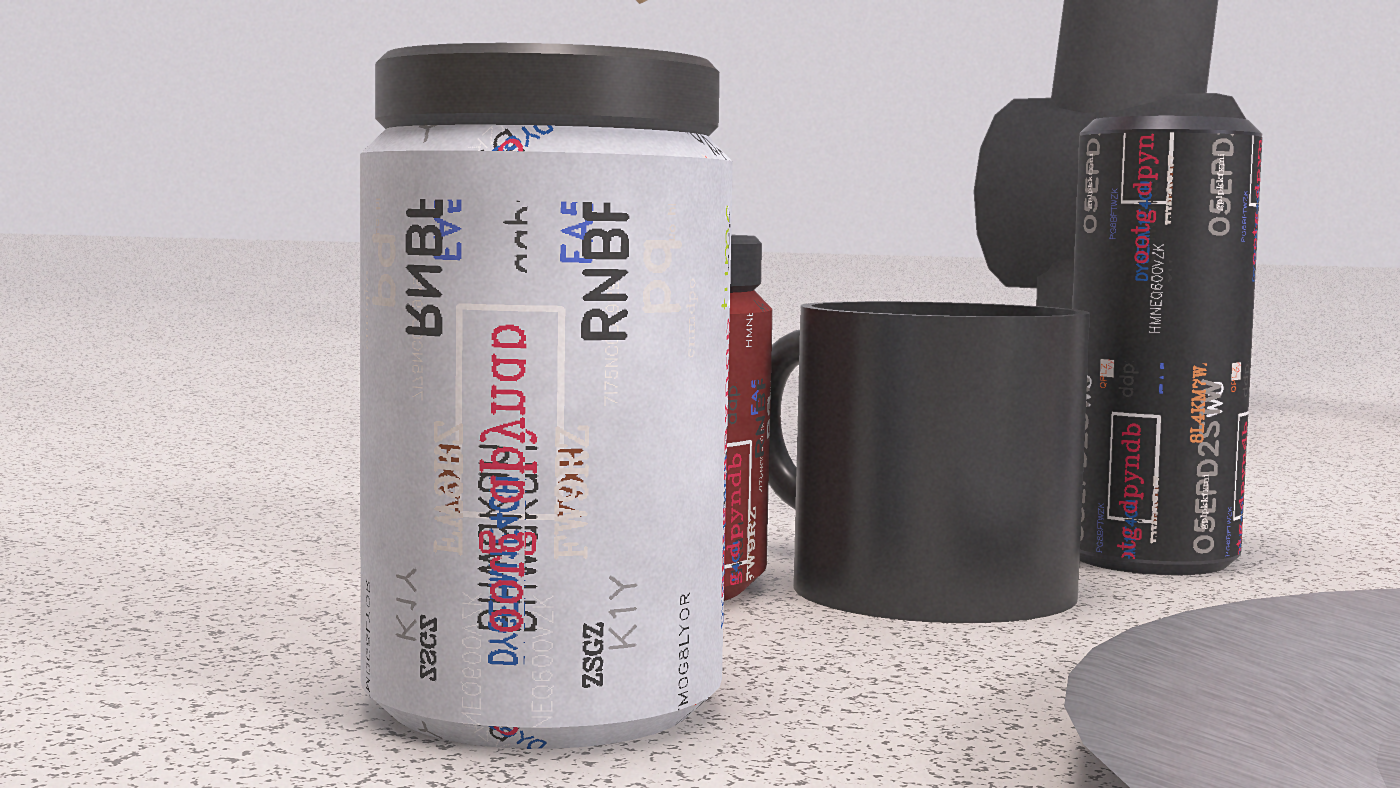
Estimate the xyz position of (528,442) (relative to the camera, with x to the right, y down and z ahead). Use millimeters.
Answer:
(-32, 9, 324)

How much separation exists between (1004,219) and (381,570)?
1.948ft

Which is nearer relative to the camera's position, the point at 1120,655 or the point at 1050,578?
the point at 1120,655

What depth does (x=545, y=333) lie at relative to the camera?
1.058 feet

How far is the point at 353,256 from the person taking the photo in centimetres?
386.0

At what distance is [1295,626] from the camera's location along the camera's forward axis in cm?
39.5

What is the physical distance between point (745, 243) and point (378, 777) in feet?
0.633

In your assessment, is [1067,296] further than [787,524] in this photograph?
Yes

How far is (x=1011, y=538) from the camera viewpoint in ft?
1.472

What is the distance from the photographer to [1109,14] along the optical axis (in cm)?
86.8

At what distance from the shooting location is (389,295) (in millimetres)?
334

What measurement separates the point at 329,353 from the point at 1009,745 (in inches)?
38.11

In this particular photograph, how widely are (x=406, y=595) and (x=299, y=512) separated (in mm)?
270

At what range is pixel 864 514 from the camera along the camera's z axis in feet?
1.486

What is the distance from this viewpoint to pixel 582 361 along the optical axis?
1.063 feet

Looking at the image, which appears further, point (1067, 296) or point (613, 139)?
point (1067, 296)

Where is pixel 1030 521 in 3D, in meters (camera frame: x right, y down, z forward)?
(0.085, 0.033, 0.451)
